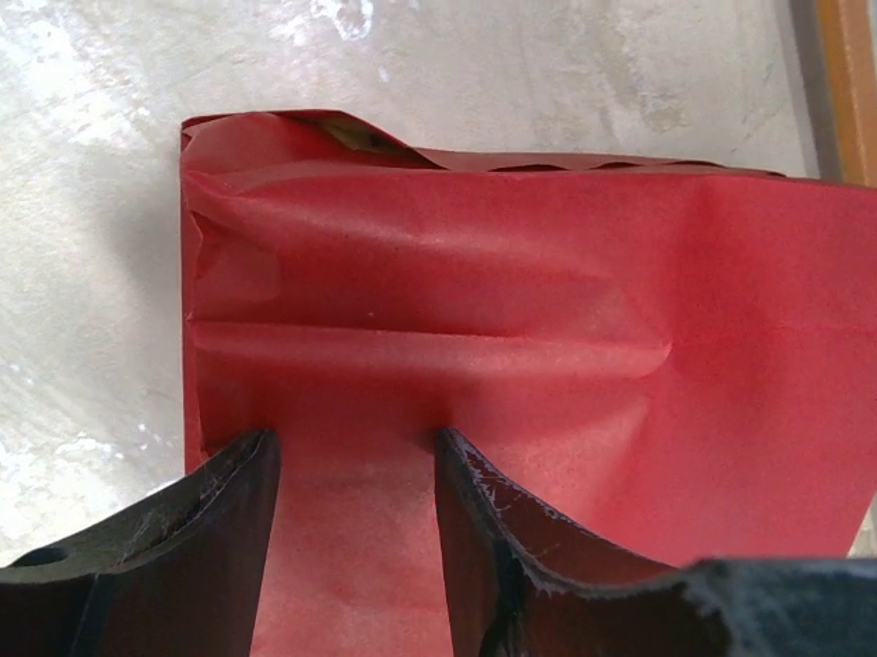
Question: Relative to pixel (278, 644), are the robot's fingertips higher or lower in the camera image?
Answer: higher

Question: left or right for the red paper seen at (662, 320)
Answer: right

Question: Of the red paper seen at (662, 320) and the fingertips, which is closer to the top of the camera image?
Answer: the red paper seen at (662, 320)

